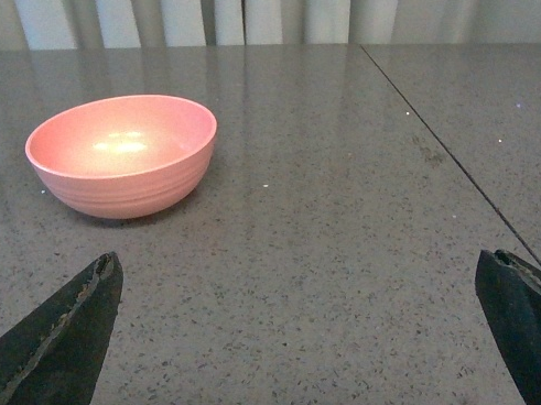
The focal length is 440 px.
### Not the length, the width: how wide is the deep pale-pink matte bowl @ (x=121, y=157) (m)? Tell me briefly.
That'd be about 0.118 m.

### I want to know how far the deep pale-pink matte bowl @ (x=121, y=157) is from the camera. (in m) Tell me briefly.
Estimated at 0.393 m.

